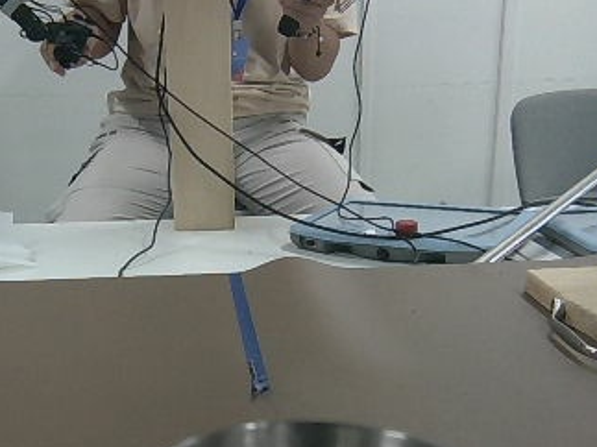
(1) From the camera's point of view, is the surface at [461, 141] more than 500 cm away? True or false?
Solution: False.
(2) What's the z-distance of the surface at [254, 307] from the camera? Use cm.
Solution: I'd say 62.0 cm.
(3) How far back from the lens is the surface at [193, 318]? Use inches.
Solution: Maybe 23.5 in.
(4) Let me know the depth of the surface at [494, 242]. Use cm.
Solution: I'd estimate 110.3 cm.
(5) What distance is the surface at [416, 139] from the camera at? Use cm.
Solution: The camera is 271.3 cm from the surface at [416, 139].
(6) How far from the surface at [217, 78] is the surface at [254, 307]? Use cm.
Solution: Close to 71.3 cm.
